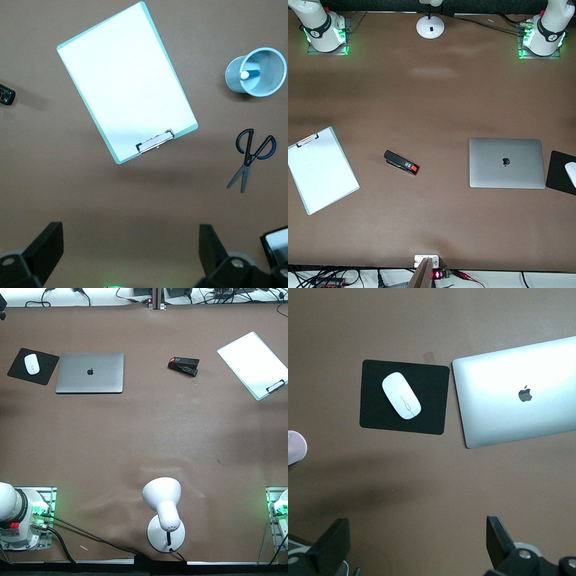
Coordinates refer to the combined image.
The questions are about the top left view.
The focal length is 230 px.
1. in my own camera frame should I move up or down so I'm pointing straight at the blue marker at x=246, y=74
Up
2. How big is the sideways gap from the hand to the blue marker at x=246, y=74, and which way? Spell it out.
One hundred ninety-one millimetres right
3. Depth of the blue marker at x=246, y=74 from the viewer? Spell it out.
Four hundred twenty millimetres
